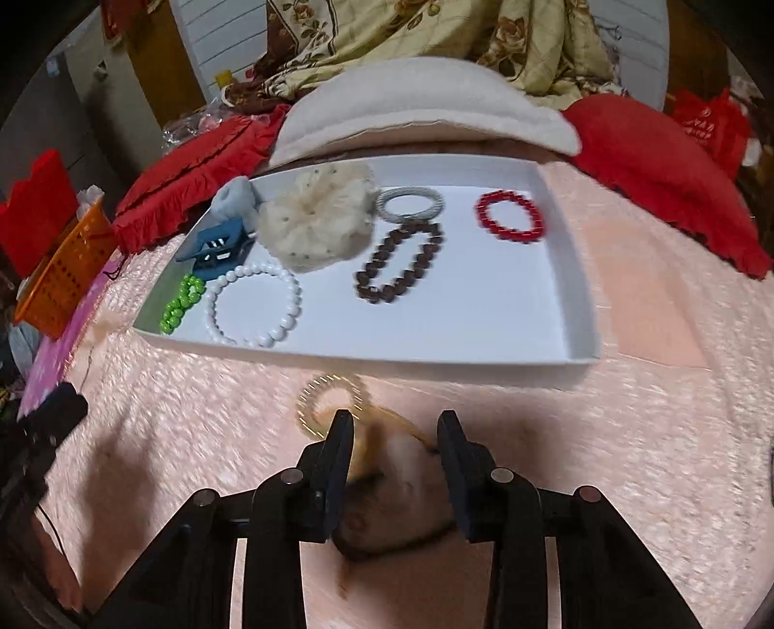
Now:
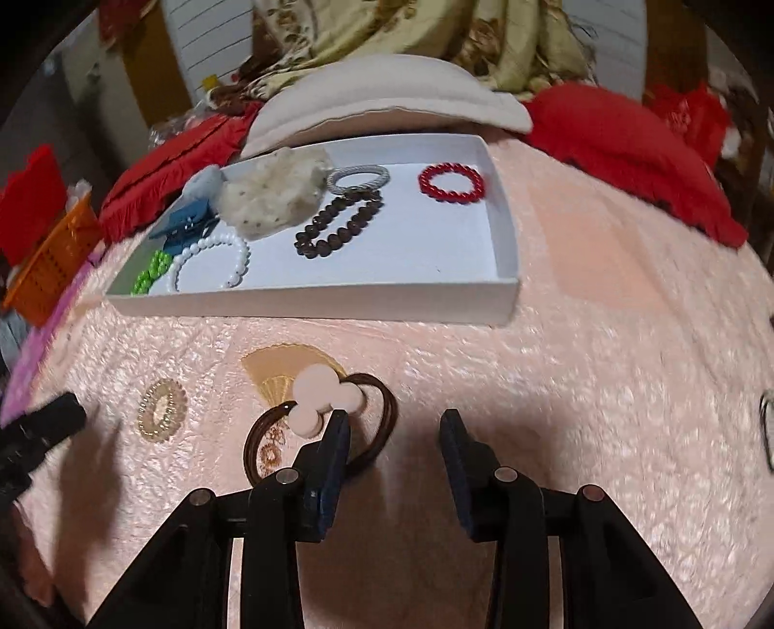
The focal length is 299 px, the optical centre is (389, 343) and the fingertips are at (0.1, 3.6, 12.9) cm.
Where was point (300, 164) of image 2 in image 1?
[349, 187]
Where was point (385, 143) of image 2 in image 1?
[435, 164]
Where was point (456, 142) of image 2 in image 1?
[511, 168]
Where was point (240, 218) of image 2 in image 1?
[286, 250]
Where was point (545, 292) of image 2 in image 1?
[606, 353]
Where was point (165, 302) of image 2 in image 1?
[209, 349]
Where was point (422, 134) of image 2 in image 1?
[475, 156]
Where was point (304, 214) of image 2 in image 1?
[357, 246]
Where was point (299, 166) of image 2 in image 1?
[348, 189]
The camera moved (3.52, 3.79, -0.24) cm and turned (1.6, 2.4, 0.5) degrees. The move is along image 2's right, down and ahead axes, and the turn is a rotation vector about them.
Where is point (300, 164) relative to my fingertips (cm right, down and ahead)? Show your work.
In image 1: (349, 187)
Lens distortion: too large to triangulate
Estimated depth ≈ 23.0 cm
Right of the camera ≈ -8.2 cm
Down from the camera ≈ -16.5 cm
Offset = (right, down, depth) − fingertips = (-8.2, -16.5, 23.0) − (0.1, 3.6, 12.9) = (-8.3, -20.1, 10.1) cm
If I closed now, would that point be between the fingertips? no
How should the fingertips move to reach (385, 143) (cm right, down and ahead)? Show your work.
In image 1: (435, 164)
Lens distortion: too large to triangulate
Estimated depth ≈ 25.1 cm
Right of the camera ≈ -0.4 cm
Down from the camera ≈ -20.1 cm
Offset = (right, down, depth) − fingertips = (-0.4, -20.1, 25.1) − (0.1, 3.6, 12.9) = (-0.5, -23.7, 12.2) cm
If I closed now, would that point be between the fingertips? no
